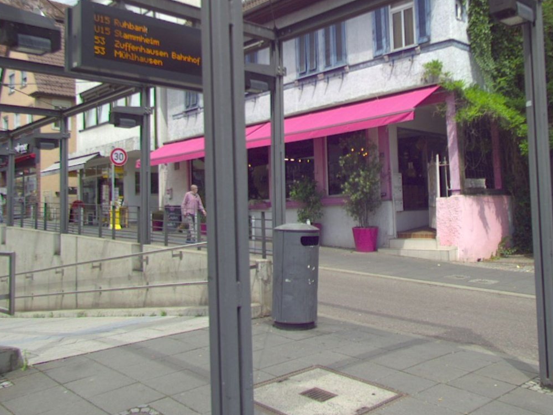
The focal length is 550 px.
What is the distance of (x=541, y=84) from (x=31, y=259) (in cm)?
1029

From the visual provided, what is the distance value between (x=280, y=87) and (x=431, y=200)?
8.56 m

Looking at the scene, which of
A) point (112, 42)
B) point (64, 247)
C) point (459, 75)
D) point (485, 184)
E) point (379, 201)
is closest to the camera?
point (112, 42)

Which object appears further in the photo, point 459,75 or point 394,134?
point 394,134

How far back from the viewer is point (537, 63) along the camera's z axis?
12.7 feet

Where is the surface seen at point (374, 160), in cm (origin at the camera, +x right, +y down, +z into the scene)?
(240, -111, 1321)

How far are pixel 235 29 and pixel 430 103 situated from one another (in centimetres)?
1369

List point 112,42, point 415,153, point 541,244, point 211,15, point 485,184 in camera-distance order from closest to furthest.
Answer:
point 211,15 → point 541,244 → point 112,42 → point 485,184 → point 415,153

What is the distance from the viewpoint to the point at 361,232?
13442mm

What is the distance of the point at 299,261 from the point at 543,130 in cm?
823

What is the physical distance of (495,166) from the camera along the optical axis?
13338 millimetres

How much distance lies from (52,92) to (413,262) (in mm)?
25715

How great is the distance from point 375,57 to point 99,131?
1595 cm

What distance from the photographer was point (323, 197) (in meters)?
15.0

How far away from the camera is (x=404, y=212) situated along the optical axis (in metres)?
14.3

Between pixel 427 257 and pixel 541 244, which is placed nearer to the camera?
pixel 541 244

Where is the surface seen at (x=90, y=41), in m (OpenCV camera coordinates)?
(-1.51, -1.33, 4.60)

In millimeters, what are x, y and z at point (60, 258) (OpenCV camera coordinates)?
(-3829, 867, 10300)

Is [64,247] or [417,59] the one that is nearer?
[64,247]

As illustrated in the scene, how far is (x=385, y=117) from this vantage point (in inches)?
467

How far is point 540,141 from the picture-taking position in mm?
3975

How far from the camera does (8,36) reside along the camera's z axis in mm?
4414

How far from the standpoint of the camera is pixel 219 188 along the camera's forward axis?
1913 centimetres
